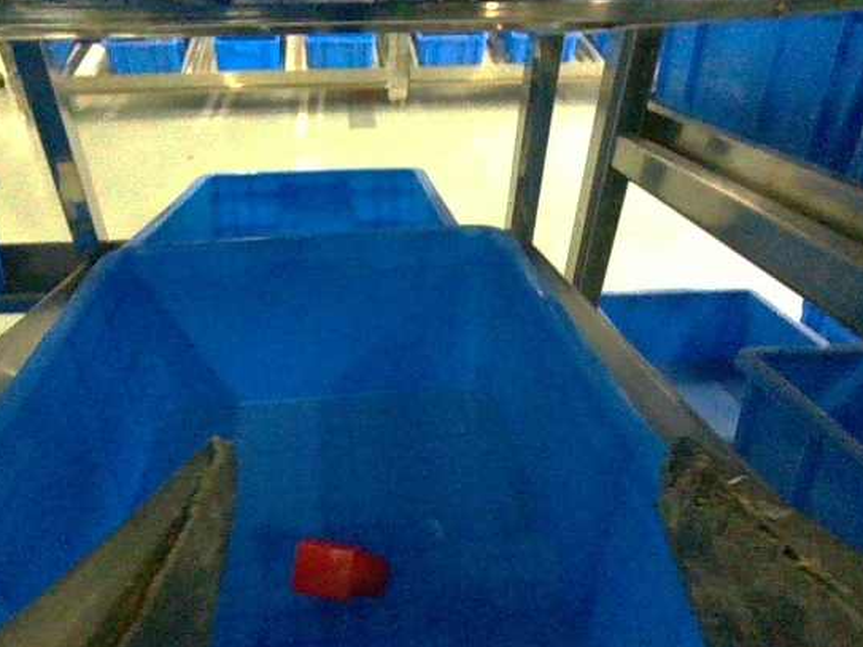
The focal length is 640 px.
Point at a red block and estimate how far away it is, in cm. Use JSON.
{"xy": [339, 569], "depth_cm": 39.0}
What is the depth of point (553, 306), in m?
0.419
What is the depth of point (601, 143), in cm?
87.3
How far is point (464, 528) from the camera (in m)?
0.465
